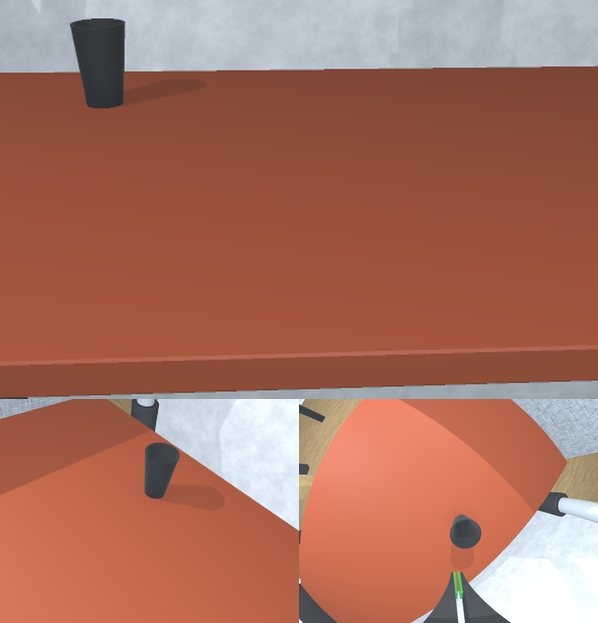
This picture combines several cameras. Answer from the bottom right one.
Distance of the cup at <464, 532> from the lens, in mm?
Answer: ~374 millimetres.
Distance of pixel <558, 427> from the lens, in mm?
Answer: ~300 millimetres.
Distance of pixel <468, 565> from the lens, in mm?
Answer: ~422 millimetres.
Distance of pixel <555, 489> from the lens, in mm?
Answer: ~1282 millimetres.
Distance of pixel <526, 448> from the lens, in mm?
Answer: ~357 millimetres.
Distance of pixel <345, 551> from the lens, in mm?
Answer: ~425 millimetres.
